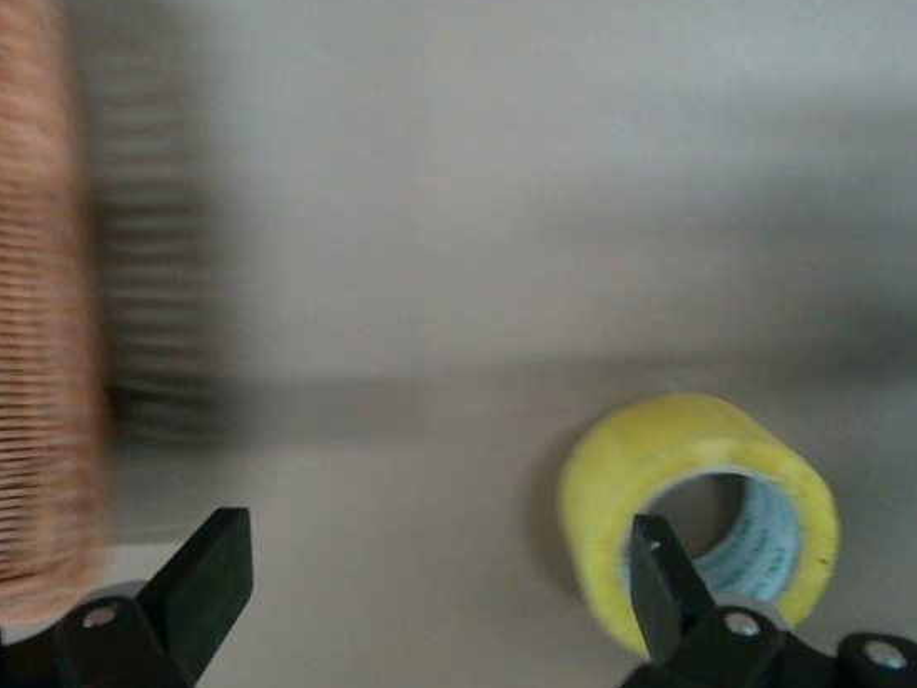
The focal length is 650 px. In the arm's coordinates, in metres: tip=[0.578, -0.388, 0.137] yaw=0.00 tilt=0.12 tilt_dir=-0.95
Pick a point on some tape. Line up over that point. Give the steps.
Tape: at (699, 516)
Spot straight below the gripper: (440, 389)
Gap right in the picture ≈ 0.124 m
Gap up in the picture ≈ -0.070 m
Picture right, in the arm's axes = (cos(yaw), sin(yaw)) = (cos(0.00), sin(0.00)) = (1.000, 0.000)
Picture up, in the arm's axes = (-sin(yaw), cos(yaw)) = (0.000, 1.000)
Move = gap right · picture right + gap up · picture up = 0.124 · (1.000, 0.000) + (-0.070) · (0.000, 1.000) = (0.124, -0.070) m
New position = tip + move = (0.578, -0.388) + (0.124, -0.070) = (0.702, -0.458) m
Distance to move = √(0.124² + (-0.070)²) = 0.142 m
Lined up already (within 0.02 m)? 0.142 ≥ 0.02, so no
